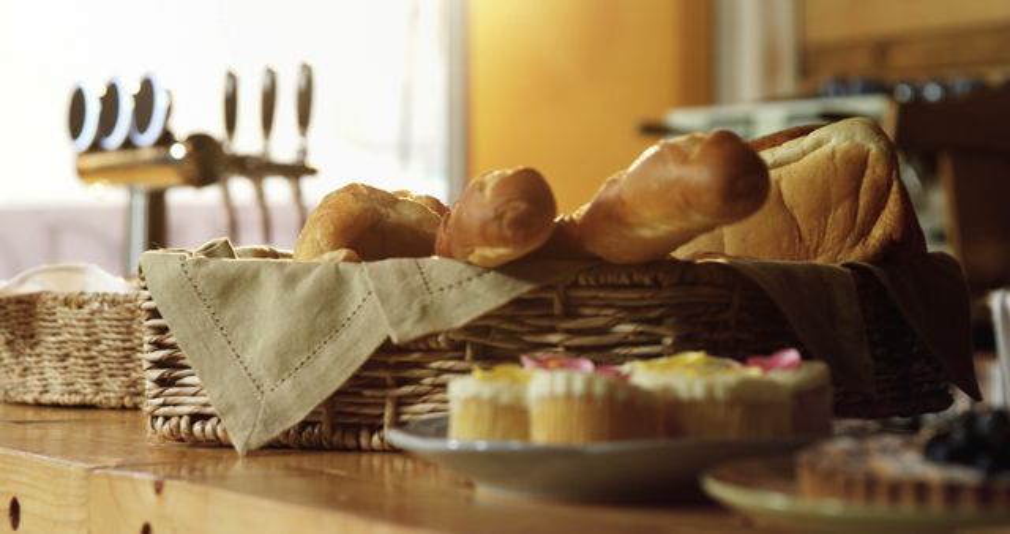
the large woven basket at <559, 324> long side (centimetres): 45
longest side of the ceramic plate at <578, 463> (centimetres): 20
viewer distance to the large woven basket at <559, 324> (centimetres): 134
